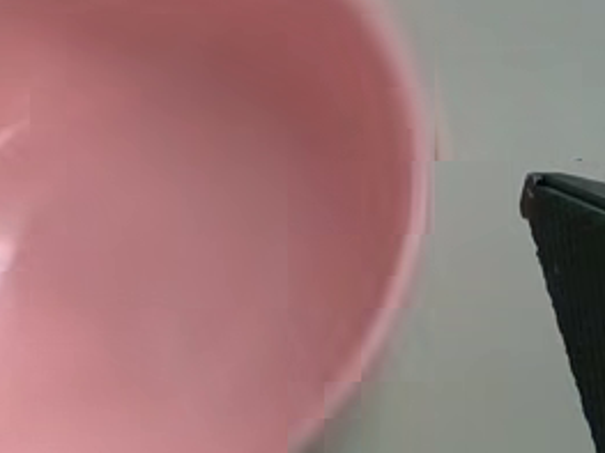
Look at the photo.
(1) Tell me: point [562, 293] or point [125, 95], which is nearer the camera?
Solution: Point [562, 293].
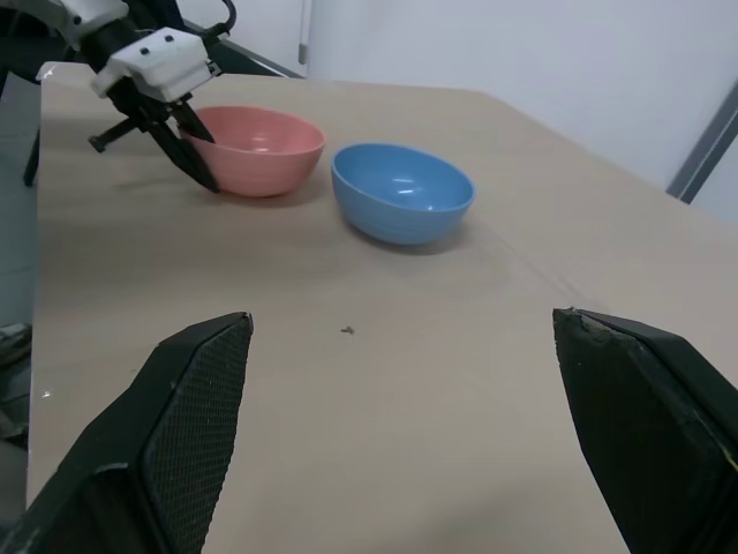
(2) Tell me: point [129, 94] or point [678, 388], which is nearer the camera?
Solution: Point [678, 388].
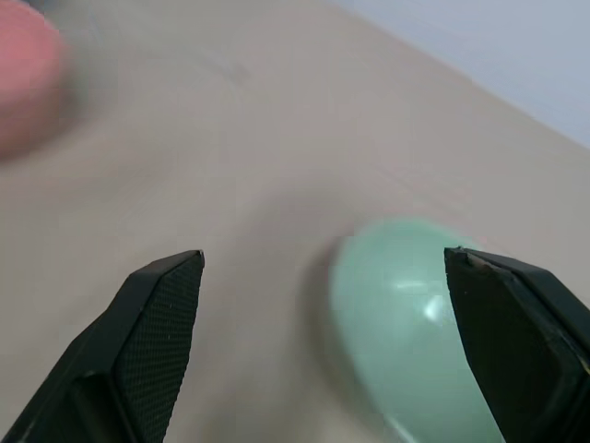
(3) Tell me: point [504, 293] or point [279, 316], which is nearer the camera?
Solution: Point [504, 293].
